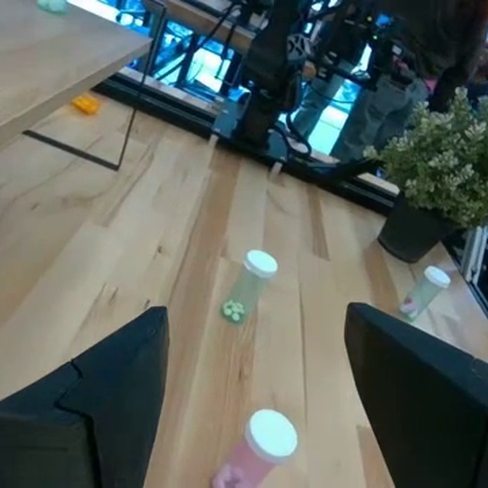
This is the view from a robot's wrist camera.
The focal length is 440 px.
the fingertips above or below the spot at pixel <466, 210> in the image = below
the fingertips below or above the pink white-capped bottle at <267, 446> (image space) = above
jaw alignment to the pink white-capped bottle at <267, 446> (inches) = right by 0.6; down by 4.4
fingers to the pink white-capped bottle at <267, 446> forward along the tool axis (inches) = 2.9
